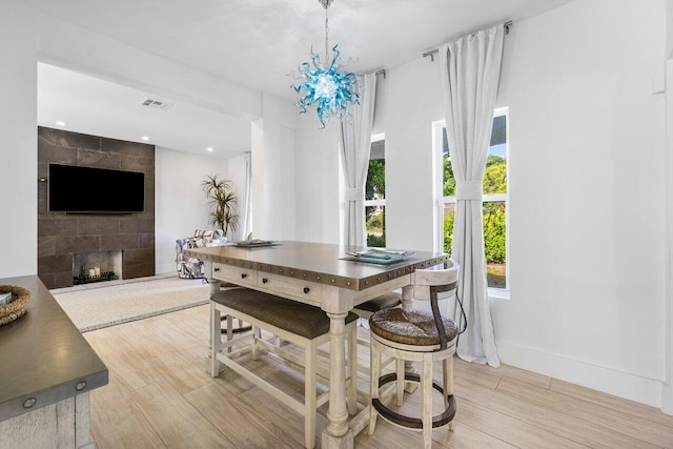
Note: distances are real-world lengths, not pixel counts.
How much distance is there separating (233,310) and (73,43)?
245 centimetres

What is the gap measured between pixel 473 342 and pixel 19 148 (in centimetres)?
371

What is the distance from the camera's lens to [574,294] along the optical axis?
220 cm

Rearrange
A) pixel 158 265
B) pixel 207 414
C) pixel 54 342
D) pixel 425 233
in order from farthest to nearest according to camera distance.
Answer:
pixel 158 265, pixel 425 233, pixel 207 414, pixel 54 342

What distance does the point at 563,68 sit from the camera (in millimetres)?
2219

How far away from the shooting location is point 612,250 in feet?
6.75

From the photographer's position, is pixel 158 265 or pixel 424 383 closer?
pixel 424 383

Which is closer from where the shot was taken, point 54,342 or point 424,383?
point 54,342

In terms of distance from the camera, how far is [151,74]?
284 centimetres

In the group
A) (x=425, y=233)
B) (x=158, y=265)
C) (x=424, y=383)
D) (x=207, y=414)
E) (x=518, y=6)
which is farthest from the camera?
(x=158, y=265)

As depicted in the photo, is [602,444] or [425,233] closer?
[602,444]

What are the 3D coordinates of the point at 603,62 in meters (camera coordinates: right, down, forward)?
(1.80, -1.09, 2.07)

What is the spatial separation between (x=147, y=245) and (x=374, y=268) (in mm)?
6095

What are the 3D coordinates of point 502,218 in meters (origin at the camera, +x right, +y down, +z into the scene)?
(1.41, -0.05, 2.62)

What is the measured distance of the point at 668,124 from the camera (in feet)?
5.88

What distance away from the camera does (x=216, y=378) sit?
2213 millimetres

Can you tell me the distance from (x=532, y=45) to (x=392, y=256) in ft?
6.75

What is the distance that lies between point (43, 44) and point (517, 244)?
390 cm

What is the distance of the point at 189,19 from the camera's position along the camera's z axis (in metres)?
2.38

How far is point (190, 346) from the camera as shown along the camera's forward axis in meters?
2.77

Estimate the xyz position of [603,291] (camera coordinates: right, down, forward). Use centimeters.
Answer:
(181, 46, 209)

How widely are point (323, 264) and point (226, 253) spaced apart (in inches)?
30.6

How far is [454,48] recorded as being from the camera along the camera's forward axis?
2617 millimetres
